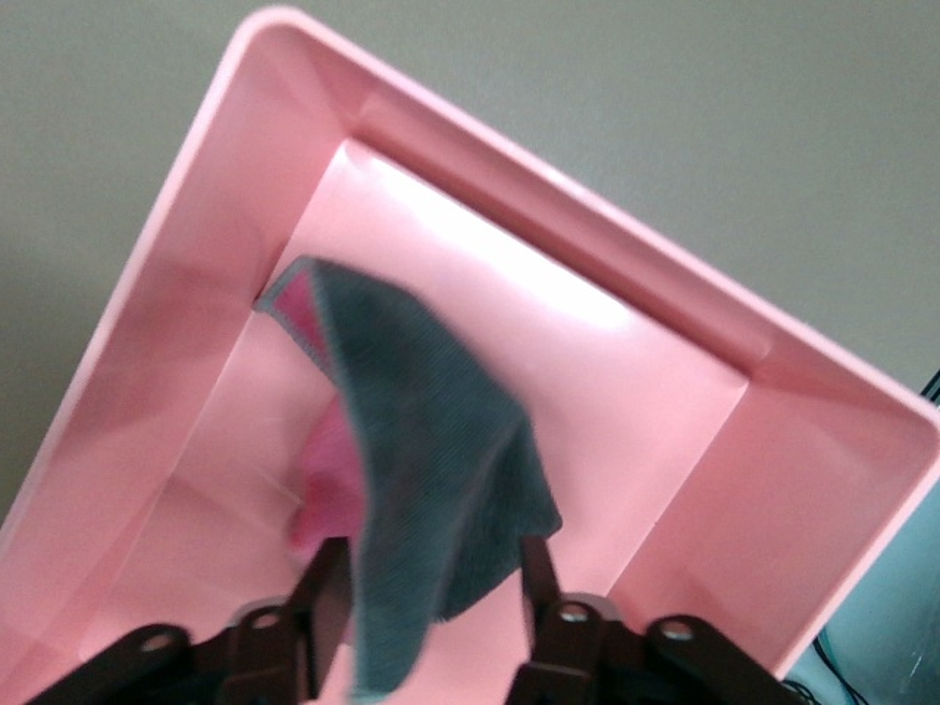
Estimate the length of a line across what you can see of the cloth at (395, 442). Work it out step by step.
Actual size ≈ 16.7 cm
Endpoints: (323, 260), (462, 611)
Apparent size = √((462 − 323)² + (611 − 260)²) = 378 px
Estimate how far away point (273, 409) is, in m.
0.266
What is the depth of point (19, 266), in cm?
25.2
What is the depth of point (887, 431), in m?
0.195
